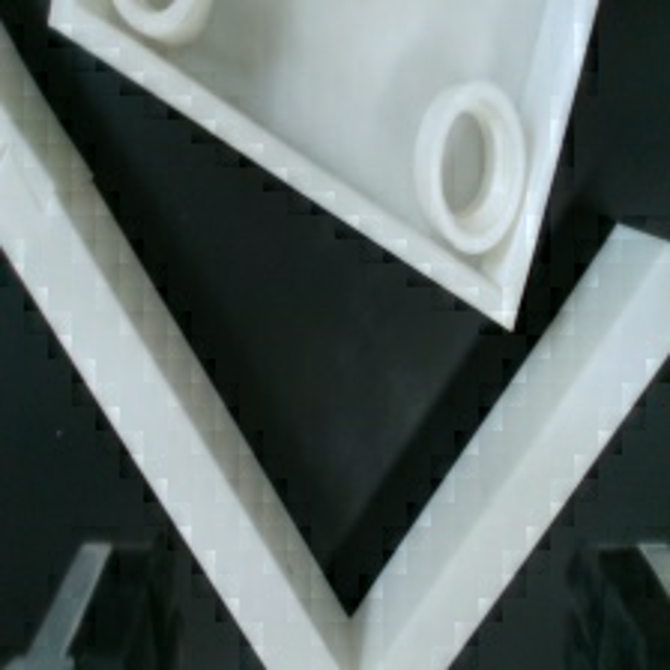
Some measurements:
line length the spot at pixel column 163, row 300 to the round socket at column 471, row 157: 124 millimeters.
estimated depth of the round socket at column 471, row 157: 184 millimeters.
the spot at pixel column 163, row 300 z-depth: 185 millimeters.
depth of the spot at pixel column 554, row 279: 194 millimeters.
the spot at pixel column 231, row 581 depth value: 173 millimeters.
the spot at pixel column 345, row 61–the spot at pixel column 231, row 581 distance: 116 millimeters.
